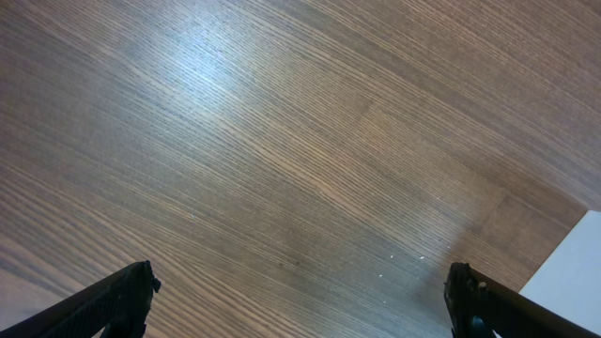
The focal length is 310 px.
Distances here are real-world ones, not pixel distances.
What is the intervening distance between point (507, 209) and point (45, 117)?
0.444m

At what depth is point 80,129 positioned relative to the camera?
0.272 m

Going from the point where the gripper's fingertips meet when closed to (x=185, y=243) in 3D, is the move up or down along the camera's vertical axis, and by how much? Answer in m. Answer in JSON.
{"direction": "down", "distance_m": 0.036}

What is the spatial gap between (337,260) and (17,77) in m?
0.333

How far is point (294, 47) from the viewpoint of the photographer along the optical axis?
10.78 inches

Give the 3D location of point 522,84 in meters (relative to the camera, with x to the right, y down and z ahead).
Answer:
(0.212, -0.082, 0.288)

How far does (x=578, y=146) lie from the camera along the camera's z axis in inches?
11.74

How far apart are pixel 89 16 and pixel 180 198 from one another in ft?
0.580

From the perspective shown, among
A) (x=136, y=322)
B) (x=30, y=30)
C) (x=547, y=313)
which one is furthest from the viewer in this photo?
(x=30, y=30)

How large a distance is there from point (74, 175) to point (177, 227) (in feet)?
0.342

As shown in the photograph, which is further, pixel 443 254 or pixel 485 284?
pixel 443 254

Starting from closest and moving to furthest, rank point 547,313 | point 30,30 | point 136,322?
point 547,313, point 136,322, point 30,30

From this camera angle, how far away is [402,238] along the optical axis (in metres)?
0.299

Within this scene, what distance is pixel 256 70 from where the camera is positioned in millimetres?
274

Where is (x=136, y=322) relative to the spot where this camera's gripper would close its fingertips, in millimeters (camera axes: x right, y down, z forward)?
(-46, 10, -8)

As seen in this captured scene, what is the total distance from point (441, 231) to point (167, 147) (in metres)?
0.275

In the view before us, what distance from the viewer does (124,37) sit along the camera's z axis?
26.5cm

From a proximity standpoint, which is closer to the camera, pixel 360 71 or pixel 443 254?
pixel 360 71

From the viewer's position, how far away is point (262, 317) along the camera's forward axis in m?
0.301

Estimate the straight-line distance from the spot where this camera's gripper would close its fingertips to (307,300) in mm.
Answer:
228

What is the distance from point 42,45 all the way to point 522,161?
1.494ft

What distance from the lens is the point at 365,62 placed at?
0.279 meters

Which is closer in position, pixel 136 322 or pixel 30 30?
pixel 136 322

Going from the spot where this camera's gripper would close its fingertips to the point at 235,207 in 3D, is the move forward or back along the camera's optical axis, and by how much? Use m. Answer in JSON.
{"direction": "forward", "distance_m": 0.192}

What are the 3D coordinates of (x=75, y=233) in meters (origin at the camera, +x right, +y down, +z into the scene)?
(-0.211, 0.059, 0.282)

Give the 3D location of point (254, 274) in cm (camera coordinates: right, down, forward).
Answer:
(-4.5, 10.2, 29.6)

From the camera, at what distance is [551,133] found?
29.5cm
